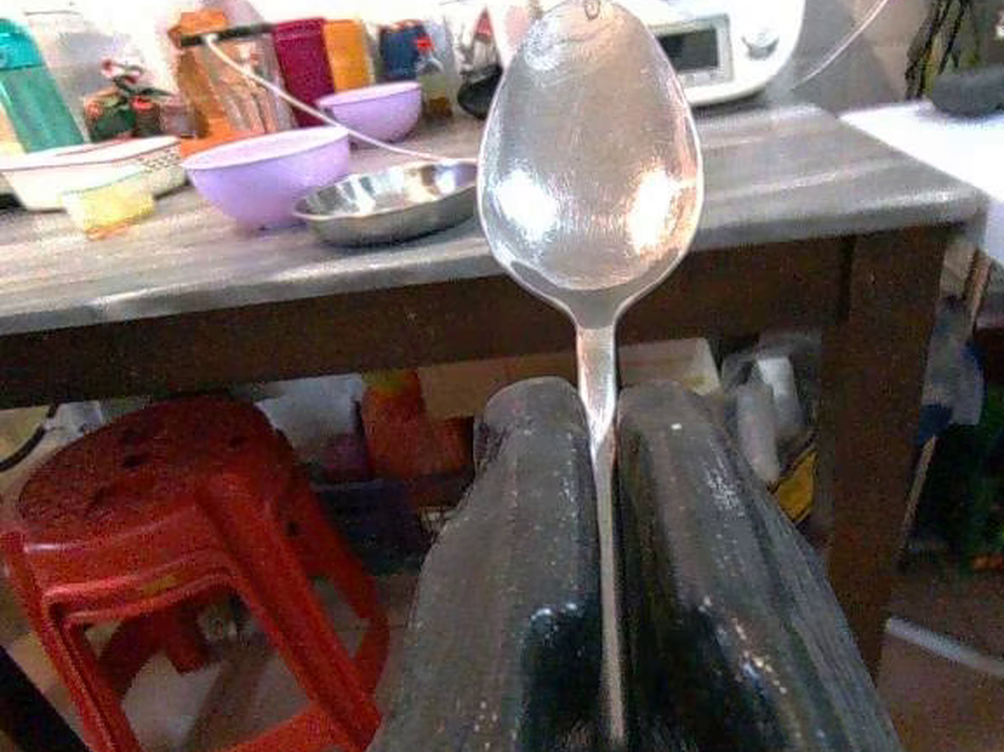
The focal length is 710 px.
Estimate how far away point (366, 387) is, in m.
1.184
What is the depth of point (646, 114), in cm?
11.8
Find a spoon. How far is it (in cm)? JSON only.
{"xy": [589, 183], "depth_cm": 11.7}
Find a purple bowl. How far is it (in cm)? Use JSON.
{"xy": [253, 178], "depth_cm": 55.7}
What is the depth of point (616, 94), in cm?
11.9
